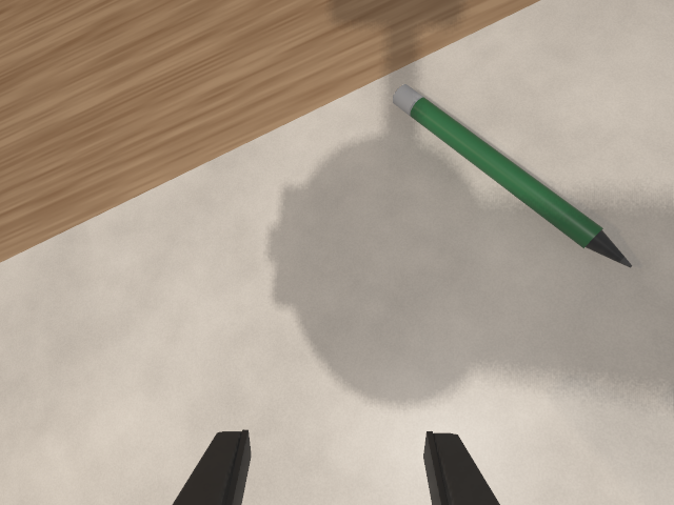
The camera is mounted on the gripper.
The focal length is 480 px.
For the tool tip to get to the pen at column 508, row 175, move it 7cm right, 3cm up and 12cm forward.
In the photo, the point at column 659, row 361 is found to the right of the gripper.
The distance separating the point at column 303, row 420 from the fingertips is 9cm.
In the camera picture, the vertical way to aim at the point at column 645, row 156 is up.
The left/right gap between the gripper fingers and the point at column 645, row 156 measures 13cm right.
